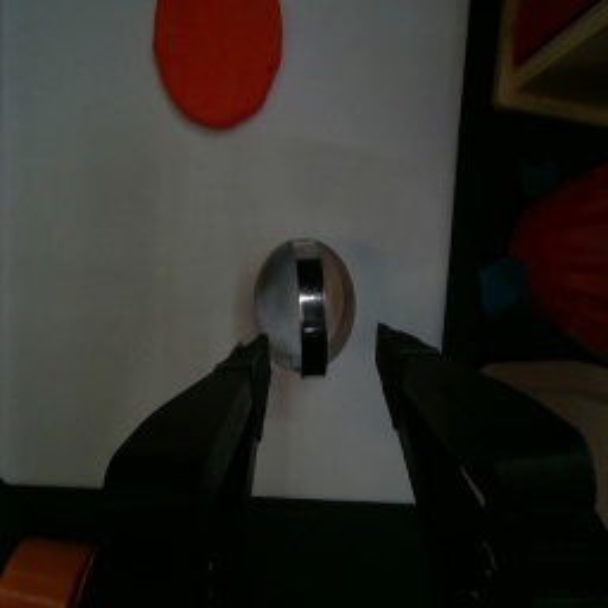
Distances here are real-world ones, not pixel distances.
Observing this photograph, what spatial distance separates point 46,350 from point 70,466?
0.054 meters

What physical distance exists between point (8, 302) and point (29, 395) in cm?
4.1

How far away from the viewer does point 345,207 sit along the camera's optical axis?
0.713 ft

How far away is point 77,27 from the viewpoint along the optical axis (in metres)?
0.195

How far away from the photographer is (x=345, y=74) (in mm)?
209

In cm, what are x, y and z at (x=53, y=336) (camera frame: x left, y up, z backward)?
(14.4, -1.4, -21.1)

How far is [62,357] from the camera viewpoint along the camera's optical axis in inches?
8.39

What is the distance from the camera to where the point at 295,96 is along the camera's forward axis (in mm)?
208

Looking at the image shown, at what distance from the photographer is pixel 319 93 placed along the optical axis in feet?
0.686

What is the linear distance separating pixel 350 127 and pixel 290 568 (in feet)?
0.673

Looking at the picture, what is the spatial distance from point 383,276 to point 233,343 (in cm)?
9.4

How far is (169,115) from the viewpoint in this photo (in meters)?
0.204

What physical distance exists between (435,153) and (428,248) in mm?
42

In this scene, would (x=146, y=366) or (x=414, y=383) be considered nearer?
(x=414, y=383)

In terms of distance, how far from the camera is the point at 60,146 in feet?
0.658

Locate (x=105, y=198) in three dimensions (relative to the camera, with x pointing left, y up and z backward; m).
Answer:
(0.110, 0.044, -0.206)

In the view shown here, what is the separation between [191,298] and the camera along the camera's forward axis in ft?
0.705

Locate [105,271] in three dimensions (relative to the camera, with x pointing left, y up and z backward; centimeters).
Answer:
(11.3, 1.4, -21.0)

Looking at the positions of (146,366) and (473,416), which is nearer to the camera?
(473,416)

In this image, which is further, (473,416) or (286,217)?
(286,217)

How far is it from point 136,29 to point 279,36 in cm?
7.6
